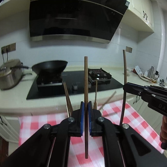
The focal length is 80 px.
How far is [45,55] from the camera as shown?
79.1 centimetres

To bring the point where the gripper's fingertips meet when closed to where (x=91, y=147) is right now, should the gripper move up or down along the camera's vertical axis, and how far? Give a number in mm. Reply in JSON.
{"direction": "down", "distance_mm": 267}

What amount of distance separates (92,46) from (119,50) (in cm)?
46.8

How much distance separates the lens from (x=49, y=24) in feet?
1.684

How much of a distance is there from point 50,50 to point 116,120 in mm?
917

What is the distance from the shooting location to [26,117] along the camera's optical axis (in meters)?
0.385

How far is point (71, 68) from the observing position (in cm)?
94.1

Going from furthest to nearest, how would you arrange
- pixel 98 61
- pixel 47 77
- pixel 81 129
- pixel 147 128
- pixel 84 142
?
pixel 98 61, pixel 47 77, pixel 147 128, pixel 84 142, pixel 81 129

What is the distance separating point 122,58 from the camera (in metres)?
1.156

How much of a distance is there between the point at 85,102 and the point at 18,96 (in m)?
0.560

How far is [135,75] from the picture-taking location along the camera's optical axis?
1.047 metres

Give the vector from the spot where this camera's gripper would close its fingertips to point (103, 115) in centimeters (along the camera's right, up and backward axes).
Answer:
(12.6, -17.5, -34.9)

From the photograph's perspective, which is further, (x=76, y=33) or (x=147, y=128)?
(x=76, y=33)

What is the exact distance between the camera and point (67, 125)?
7.2 centimetres

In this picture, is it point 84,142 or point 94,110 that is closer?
point 94,110

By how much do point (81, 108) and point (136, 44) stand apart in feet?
5.231

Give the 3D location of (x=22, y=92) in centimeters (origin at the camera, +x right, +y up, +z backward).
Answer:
(-45.4, -6.6, -46.3)

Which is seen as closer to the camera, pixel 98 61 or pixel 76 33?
pixel 76 33

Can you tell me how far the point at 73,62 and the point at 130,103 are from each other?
0.833 metres

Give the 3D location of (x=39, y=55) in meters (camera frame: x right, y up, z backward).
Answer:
(-0.506, 0.320, -0.760)

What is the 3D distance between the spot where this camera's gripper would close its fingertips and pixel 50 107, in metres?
0.345

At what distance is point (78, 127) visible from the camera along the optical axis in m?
0.074

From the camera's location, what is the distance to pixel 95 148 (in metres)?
0.282

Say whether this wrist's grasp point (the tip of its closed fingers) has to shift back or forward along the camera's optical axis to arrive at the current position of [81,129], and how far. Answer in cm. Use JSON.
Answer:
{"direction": "back", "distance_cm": 5.9}

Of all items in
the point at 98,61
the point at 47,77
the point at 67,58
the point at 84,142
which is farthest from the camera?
the point at 98,61

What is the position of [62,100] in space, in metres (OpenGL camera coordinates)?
(-0.122, -0.099, -0.451)

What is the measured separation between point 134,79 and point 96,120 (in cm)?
101.8
